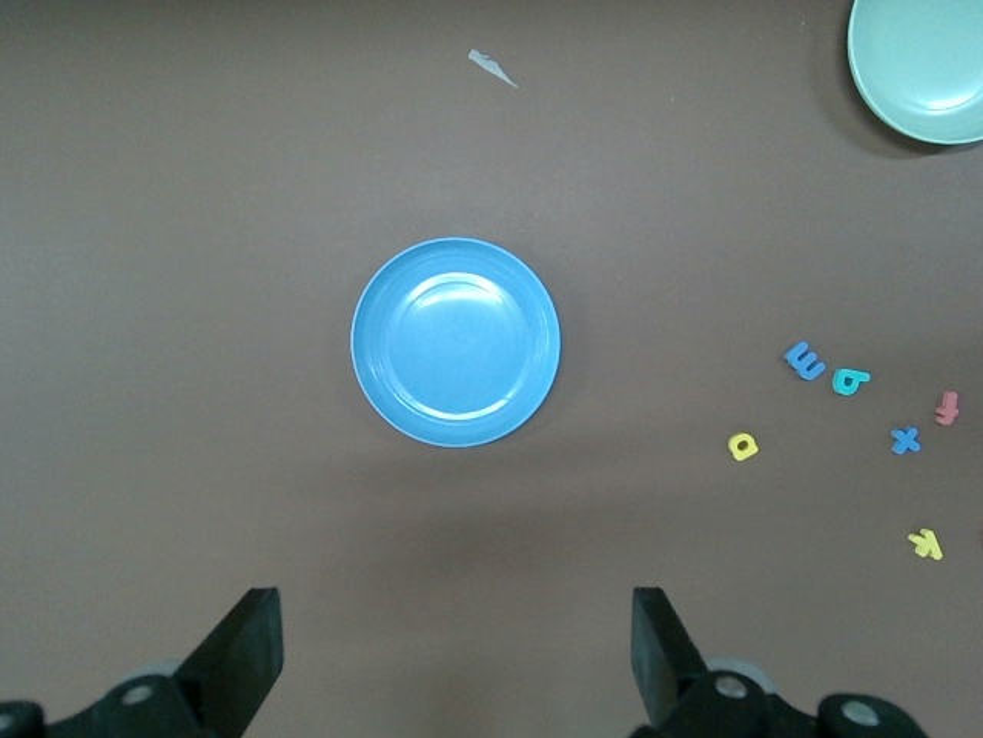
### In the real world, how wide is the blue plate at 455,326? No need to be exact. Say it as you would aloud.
Eight inches.

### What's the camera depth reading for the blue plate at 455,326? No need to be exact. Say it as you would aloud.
Twenty-three inches.

